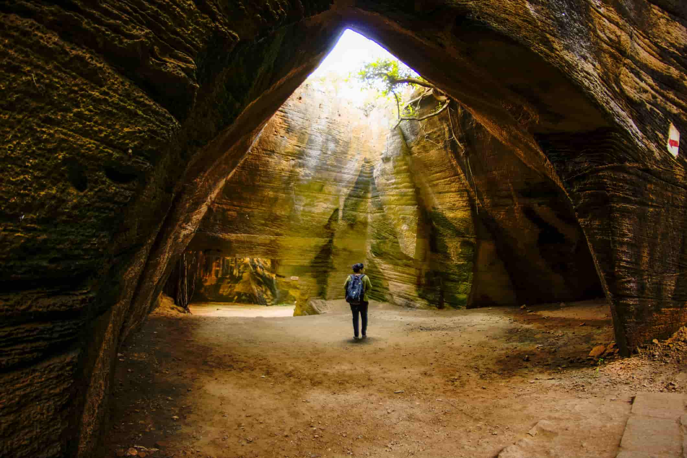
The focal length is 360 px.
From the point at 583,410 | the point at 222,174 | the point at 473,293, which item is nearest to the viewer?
the point at 583,410

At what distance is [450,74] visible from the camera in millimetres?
4645

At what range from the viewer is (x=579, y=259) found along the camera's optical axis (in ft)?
27.5

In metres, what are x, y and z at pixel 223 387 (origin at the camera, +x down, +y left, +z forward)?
(1.91, 1.45, 4.28)

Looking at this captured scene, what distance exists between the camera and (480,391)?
4246 millimetres

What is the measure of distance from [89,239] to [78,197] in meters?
0.19

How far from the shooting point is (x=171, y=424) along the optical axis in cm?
323

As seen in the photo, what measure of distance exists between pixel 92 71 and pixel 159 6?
0.48 metres

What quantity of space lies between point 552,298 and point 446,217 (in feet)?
11.1

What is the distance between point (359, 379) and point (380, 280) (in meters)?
7.97

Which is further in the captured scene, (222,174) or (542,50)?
(222,174)

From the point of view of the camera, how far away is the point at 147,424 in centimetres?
314

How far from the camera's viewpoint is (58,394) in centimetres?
155

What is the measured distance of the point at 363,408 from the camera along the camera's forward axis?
3893mm

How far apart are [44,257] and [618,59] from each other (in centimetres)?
598

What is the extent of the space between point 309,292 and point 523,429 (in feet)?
33.2

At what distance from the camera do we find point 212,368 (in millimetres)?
4977

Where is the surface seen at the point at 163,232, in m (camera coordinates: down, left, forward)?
(0.05, 2.47, 4.88)

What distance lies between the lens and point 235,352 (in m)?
5.86

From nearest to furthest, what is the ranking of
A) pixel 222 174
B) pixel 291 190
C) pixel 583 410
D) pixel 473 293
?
pixel 583 410
pixel 222 174
pixel 473 293
pixel 291 190

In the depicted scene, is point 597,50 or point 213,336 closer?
point 597,50

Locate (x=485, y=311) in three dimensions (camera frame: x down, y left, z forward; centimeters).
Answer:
(215, -372, 933)

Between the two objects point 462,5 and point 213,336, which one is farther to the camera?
point 213,336
